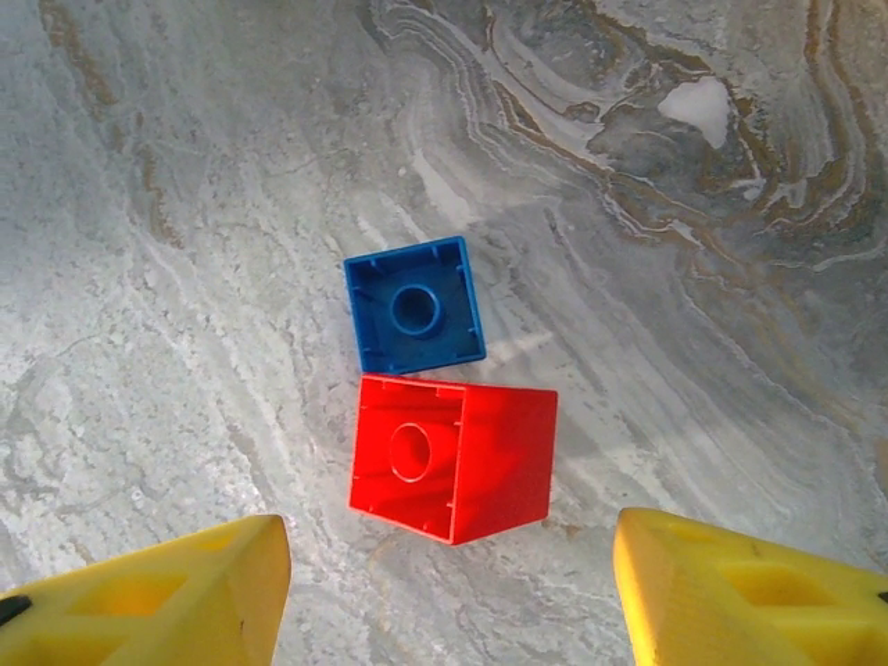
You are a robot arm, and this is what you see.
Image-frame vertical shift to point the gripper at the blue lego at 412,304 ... up
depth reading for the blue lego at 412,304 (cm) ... 14.5
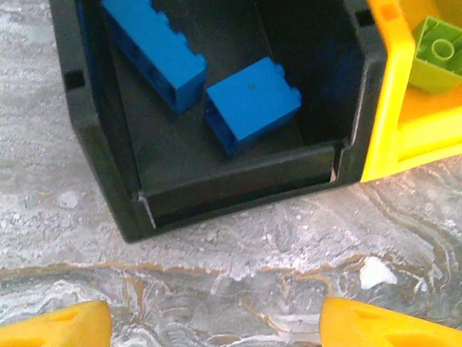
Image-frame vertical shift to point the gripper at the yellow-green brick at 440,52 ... up
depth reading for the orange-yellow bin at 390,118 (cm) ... 14.2
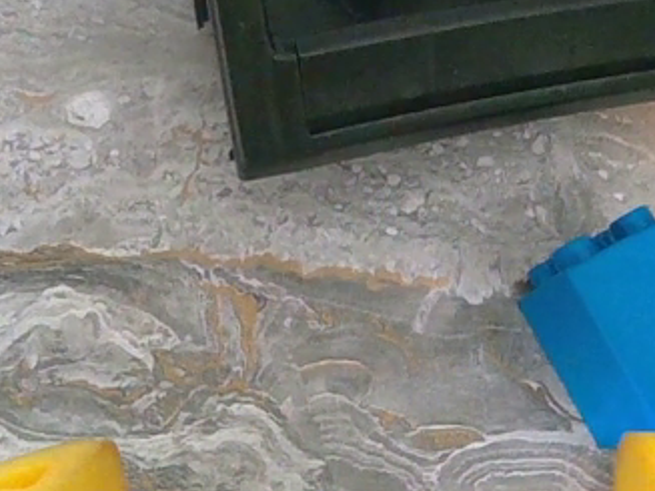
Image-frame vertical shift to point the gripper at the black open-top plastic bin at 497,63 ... up
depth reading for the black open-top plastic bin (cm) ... 16.8
